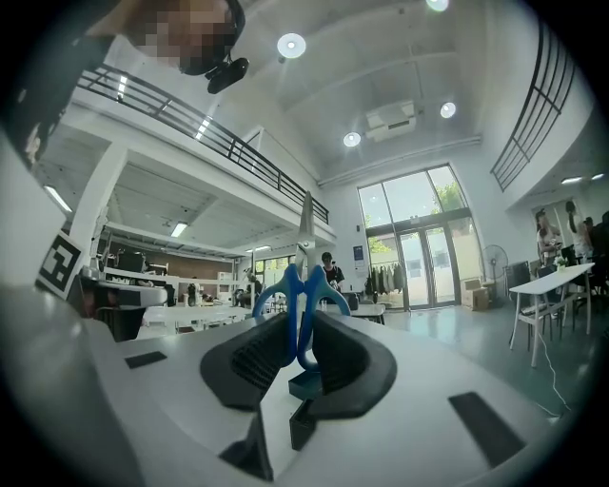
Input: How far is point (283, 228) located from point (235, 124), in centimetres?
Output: Approx. 306.4 cm
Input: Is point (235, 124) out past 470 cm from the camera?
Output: No
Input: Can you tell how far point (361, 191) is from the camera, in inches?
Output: Approx. 191.2 in
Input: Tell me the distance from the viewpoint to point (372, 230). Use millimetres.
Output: Approx. 4346 mm
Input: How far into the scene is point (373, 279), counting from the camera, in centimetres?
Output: Approx. 368.6 cm
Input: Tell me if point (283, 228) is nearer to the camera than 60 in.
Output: No
